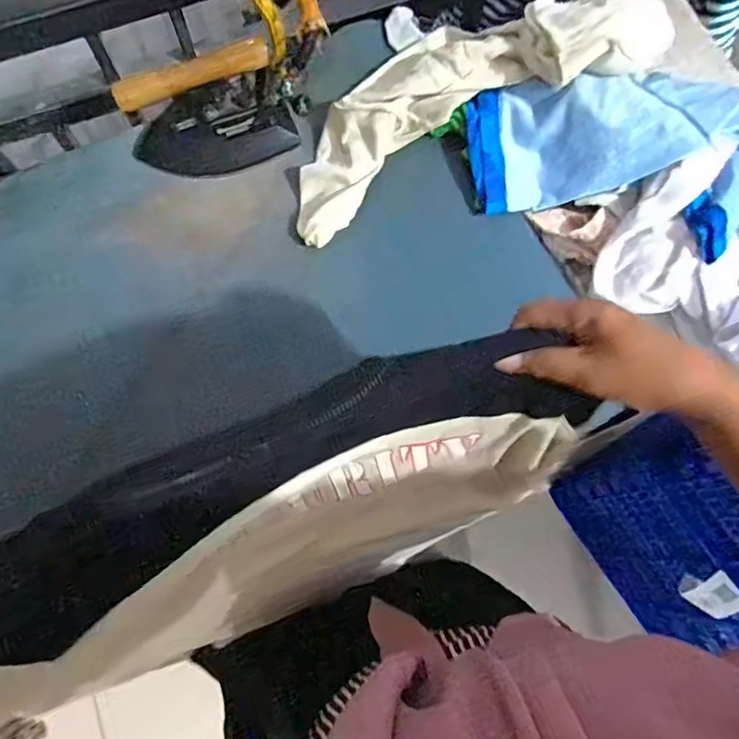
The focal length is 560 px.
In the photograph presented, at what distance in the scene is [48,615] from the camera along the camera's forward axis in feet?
1.21

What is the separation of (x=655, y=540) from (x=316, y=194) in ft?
2.83

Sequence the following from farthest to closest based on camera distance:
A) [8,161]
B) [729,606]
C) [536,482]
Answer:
[729,606] → [8,161] → [536,482]

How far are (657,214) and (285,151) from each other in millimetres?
434

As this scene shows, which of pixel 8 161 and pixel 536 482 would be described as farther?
pixel 8 161

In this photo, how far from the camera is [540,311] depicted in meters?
0.36

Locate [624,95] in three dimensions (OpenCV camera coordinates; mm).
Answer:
(270, -291, 622)

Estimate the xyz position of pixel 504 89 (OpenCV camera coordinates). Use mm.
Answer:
(153, -320, 660)

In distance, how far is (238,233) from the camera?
0.63m

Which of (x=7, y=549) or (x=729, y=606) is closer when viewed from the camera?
(x=7, y=549)

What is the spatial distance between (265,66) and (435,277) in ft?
1.06

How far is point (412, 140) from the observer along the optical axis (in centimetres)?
68.1

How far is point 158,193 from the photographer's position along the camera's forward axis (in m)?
0.67

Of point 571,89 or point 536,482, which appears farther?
point 571,89

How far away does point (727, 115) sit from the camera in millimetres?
629

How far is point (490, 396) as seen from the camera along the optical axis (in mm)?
387

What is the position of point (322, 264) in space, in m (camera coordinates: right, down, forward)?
(-0.054, -0.118, 0.639)

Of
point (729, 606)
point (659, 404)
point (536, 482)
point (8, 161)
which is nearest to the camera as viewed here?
point (659, 404)

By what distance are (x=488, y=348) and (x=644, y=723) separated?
0.713 ft

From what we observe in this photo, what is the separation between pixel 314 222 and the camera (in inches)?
25.21

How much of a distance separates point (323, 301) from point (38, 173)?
412mm

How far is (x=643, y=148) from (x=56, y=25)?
66.0 centimetres

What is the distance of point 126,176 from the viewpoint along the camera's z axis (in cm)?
68.4
